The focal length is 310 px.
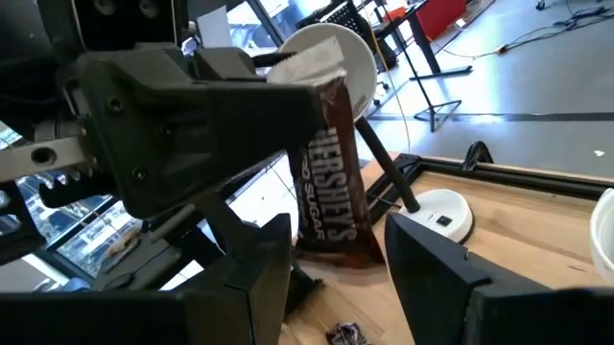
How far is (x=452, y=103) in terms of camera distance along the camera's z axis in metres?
2.624

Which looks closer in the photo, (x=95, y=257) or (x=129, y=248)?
(x=129, y=248)

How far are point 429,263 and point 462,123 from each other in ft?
8.308

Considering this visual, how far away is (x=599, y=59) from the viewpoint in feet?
6.581

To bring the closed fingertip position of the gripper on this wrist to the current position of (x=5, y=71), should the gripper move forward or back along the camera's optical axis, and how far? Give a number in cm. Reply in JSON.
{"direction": "forward", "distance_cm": 3.9}

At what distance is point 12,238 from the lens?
10.8 cm

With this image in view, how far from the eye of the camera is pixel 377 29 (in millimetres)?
2449

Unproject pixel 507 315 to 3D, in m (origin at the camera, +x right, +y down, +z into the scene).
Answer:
(0.031, 0.023, 0.049)

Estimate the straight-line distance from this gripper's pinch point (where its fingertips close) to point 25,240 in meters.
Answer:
0.114

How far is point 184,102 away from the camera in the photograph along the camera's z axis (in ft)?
0.331

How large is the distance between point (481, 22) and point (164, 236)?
416.1 cm

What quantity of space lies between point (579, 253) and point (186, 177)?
45.7cm

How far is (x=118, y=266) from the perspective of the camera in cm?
110.0

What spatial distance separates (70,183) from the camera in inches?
4.33

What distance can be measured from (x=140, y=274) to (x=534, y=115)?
2.264 meters

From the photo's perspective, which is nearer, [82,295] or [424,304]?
[82,295]

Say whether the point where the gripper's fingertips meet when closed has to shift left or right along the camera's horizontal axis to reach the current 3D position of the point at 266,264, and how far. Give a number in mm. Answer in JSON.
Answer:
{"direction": "left", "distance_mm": 21}

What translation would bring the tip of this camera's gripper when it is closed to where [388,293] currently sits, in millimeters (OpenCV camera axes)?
(106, 168, 369)

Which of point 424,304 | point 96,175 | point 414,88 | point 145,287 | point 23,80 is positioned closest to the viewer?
point 424,304

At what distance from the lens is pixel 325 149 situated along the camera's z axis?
3.80 inches

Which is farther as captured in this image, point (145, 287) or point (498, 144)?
point (498, 144)

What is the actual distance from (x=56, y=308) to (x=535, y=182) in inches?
22.28

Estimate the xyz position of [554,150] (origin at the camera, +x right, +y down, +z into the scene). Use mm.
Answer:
(1286, -117, 1635)

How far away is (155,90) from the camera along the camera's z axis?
0.336 feet

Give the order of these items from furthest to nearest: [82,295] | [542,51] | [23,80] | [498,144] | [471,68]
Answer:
[471,68] > [542,51] > [498,144] > [23,80] > [82,295]

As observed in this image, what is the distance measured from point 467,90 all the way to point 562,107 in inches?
34.31

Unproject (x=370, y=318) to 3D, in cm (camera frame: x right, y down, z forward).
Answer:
(8.7, 21.7, 46.1)
